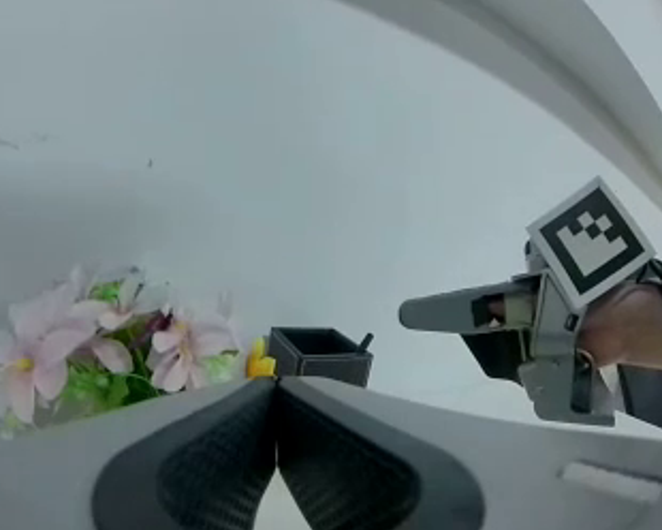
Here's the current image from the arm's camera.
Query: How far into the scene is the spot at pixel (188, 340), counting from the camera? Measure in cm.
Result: From the viewpoint of this photo, the spot at pixel (188, 340) is 20.8 centimeters away.
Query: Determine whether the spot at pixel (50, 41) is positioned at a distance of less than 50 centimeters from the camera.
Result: yes
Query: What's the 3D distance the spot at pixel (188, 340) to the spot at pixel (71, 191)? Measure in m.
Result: The distance of the spot at pixel (188, 340) from the spot at pixel (71, 191) is about 0.225 meters.
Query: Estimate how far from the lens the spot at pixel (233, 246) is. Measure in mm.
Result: The distance from the camera to the spot at pixel (233, 246) is 358 millimeters.
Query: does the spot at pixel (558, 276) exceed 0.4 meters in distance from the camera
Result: no
